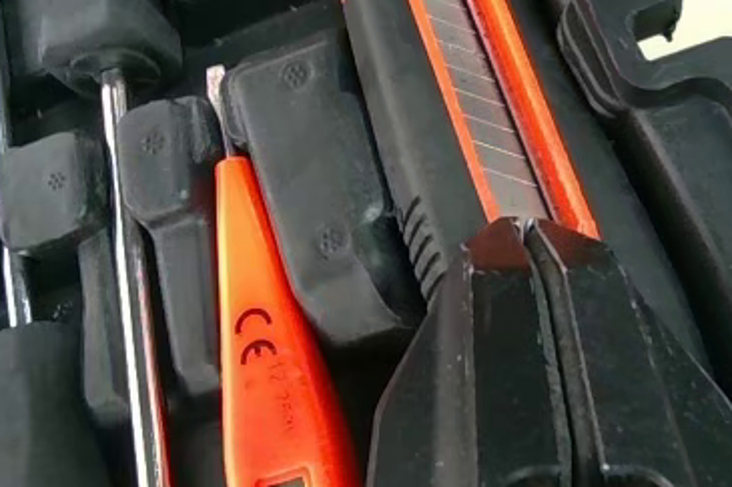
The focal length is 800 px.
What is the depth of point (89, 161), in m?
0.13
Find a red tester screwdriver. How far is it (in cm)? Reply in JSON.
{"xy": [269, 403], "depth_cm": 10.9}
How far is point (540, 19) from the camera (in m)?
0.12
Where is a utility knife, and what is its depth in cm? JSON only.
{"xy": [442, 27], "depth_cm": 11.9}
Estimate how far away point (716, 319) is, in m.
0.10
